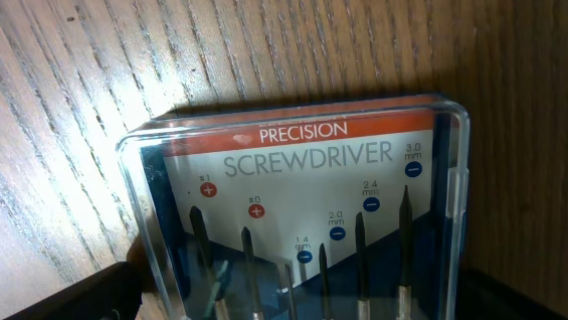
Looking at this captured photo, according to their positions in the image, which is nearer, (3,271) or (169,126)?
(169,126)

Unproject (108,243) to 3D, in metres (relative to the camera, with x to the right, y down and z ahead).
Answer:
(-0.050, 0.024, 0.095)

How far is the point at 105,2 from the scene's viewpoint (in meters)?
0.07

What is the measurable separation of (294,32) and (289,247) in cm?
5.4

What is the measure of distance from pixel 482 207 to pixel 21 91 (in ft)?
0.39

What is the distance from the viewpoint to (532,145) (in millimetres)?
78

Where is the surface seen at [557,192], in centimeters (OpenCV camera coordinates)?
(7.3, 0.9, 8.2)

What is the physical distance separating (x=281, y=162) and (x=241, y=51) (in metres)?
0.03

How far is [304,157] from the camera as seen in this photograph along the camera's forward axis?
0.08 m

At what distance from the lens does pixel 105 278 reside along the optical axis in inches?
3.27

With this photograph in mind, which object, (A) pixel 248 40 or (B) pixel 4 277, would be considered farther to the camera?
(B) pixel 4 277

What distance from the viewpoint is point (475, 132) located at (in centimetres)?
7.8

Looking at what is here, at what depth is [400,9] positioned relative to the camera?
0.07 metres

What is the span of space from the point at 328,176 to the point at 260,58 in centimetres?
3.2

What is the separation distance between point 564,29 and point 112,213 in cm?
12.0

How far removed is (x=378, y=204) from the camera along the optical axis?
8.3 centimetres

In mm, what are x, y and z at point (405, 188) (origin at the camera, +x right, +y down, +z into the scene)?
(30, 7, 80)

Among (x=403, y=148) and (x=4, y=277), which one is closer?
(x=403, y=148)

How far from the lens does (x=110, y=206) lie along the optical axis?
0.297 ft

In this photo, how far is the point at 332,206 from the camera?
8.5 centimetres
